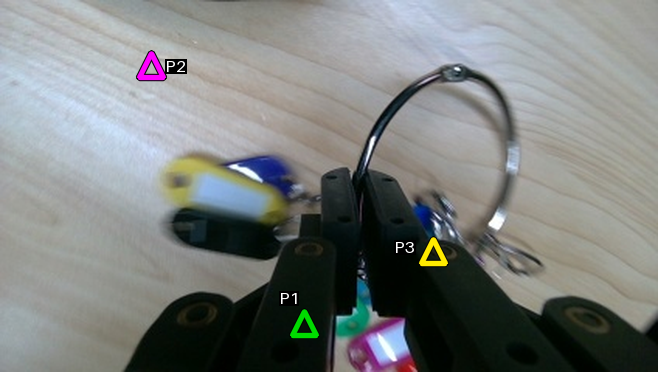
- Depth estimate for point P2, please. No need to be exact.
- 12 cm
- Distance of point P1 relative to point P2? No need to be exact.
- 11 cm
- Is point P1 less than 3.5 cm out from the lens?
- no
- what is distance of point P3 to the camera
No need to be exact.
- 7 cm
